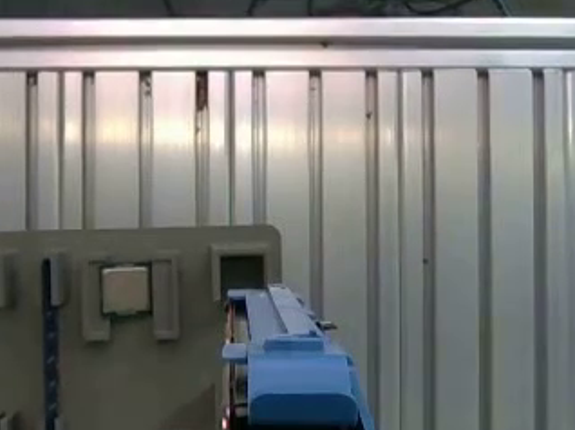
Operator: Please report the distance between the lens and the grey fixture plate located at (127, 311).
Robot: roughly 48.2cm
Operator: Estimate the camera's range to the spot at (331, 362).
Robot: roughly 12.2cm
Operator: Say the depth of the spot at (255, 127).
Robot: roughly 50.8cm
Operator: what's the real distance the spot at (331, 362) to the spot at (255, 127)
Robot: roughly 39.7cm
